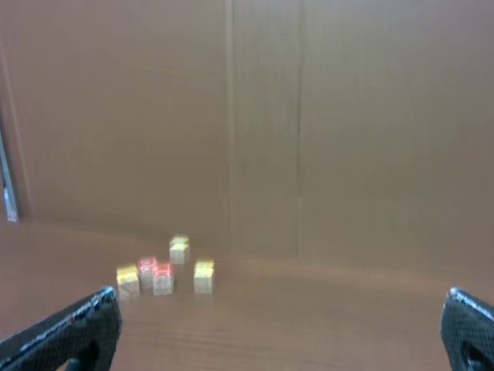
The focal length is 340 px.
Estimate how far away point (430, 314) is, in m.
0.482
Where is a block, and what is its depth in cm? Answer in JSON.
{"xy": [128, 272], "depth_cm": 53.7}
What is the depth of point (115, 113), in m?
0.750
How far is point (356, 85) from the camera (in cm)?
56.6
